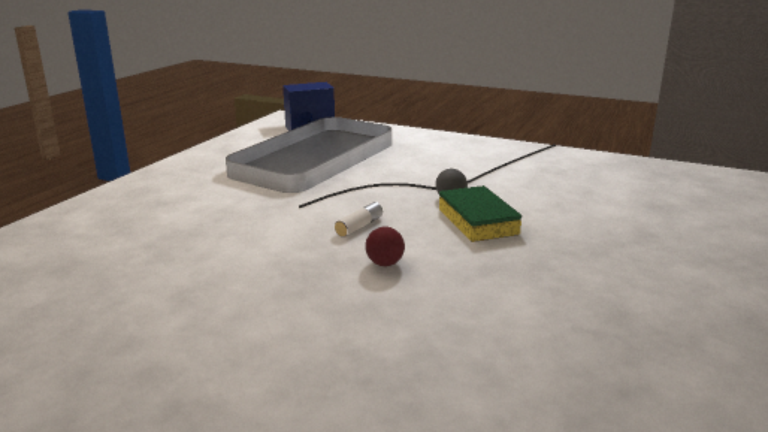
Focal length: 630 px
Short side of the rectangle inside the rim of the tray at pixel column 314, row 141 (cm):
14 cm
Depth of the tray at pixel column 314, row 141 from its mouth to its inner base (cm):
2 cm
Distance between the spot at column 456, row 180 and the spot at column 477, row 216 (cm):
10 cm
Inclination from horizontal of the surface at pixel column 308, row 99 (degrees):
90 deg
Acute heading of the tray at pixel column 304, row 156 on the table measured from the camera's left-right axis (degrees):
58 deg
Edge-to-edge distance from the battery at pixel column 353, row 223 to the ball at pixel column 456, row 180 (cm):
9 cm
